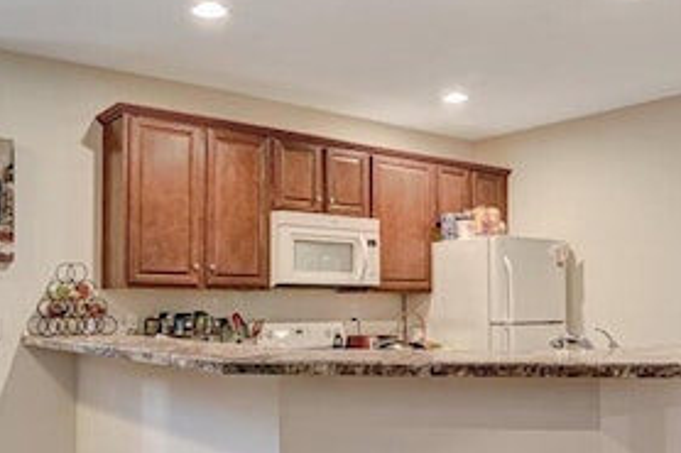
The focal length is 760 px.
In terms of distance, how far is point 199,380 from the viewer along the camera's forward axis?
2.78m

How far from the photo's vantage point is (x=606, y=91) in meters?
4.88

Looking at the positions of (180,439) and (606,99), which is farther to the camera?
(606,99)

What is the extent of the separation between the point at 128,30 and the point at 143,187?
0.78m

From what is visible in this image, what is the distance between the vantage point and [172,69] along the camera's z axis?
13.8 feet

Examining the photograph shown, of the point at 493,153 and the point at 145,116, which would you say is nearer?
the point at 145,116

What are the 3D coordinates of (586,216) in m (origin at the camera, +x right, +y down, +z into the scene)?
(1.63, -0.05, 5.39)

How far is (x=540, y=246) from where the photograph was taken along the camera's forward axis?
523 cm

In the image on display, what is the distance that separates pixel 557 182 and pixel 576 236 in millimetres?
419

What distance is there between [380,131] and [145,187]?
2.13 metres

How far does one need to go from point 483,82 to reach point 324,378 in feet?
8.84

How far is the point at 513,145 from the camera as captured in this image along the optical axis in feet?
19.5

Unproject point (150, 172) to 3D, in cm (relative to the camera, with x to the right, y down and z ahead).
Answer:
(-100, -28, 392)

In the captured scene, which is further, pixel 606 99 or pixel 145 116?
pixel 606 99

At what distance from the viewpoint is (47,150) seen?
12.7ft

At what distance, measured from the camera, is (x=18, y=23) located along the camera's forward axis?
3426 millimetres

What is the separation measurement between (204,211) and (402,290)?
1.74m

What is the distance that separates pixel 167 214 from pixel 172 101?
772 millimetres

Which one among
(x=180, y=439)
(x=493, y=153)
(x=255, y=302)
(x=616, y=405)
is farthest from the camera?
(x=493, y=153)

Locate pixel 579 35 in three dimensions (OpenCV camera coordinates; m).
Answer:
(1.11, -0.89, 3.87)

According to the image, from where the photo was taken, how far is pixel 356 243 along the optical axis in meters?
4.91

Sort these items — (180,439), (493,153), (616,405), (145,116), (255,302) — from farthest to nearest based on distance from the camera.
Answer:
(493,153)
(255,302)
(145,116)
(180,439)
(616,405)

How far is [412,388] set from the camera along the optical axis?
2.37 meters
